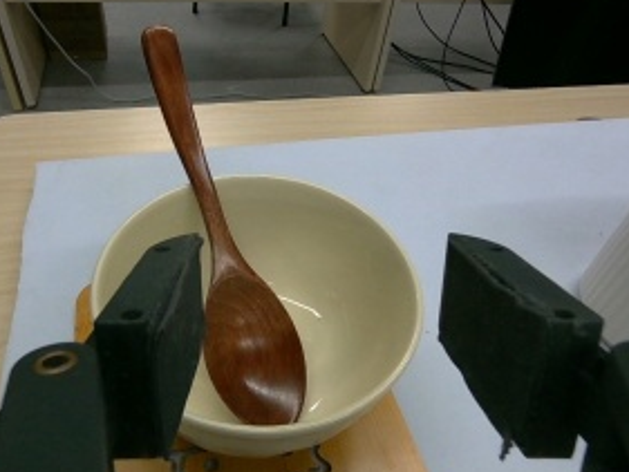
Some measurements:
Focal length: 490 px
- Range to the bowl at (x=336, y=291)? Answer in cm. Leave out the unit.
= 22.9
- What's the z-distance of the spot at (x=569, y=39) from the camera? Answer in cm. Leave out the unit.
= 146.8
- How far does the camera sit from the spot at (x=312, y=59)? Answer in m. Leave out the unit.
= 2.007
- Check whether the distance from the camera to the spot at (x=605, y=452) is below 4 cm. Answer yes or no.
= no
